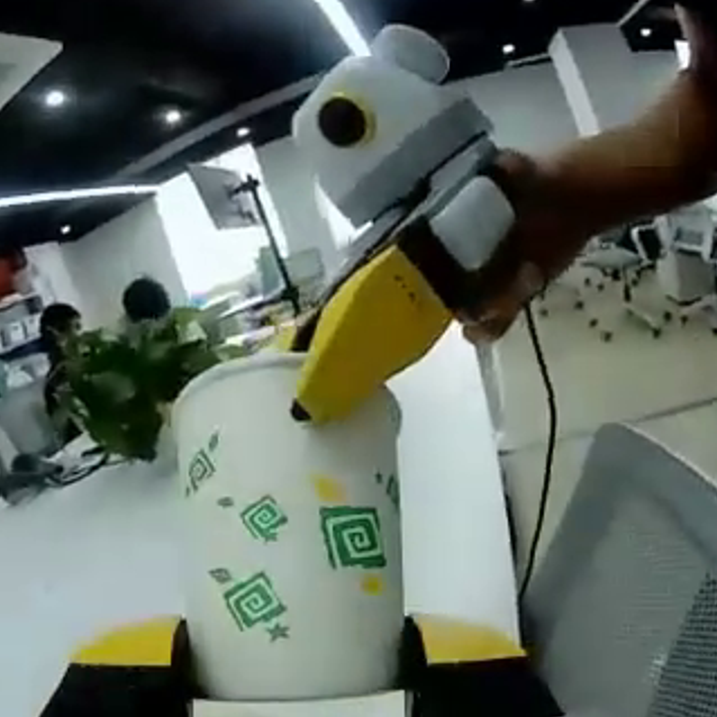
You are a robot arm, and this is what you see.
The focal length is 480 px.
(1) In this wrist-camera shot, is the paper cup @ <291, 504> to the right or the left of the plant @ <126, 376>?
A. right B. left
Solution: A
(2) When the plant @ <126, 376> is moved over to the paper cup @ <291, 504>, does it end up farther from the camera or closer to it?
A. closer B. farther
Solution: A
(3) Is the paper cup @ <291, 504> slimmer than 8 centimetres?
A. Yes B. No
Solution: A
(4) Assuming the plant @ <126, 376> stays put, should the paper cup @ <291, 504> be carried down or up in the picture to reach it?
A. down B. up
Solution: B
